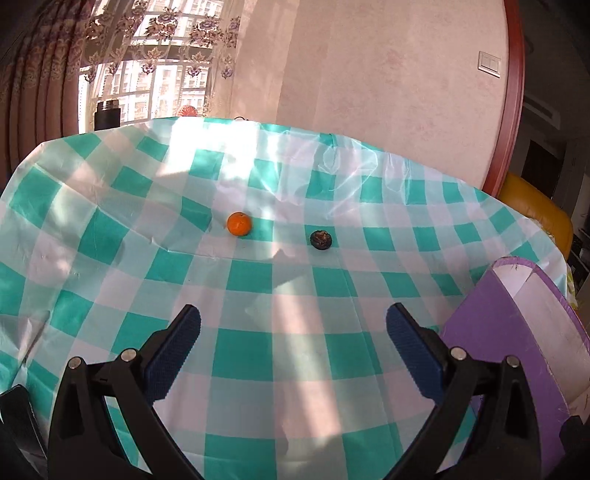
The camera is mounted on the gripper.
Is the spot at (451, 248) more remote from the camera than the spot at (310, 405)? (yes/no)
Yes
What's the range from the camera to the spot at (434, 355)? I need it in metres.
0.064
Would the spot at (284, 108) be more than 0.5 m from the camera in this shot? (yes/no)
Yes
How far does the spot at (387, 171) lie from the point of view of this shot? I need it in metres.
0.436
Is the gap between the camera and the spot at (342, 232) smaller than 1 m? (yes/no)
Yes
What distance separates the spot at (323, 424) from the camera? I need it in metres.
0.148
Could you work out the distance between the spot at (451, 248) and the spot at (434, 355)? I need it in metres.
0.428
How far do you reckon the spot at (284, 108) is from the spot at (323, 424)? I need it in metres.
0.945
